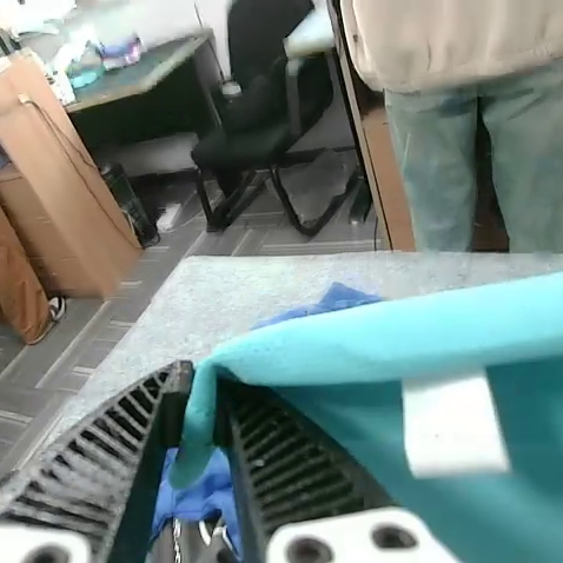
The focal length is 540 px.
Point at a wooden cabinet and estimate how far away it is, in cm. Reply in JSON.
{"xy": [54, 176], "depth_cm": 208.5}
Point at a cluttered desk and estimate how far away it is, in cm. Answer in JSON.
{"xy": [144, 65], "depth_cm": 221.5}
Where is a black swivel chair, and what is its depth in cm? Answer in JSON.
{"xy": [260, 147], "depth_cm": 194.3}
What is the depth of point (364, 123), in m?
1.27
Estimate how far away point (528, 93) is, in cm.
92.0
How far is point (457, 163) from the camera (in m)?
1.05
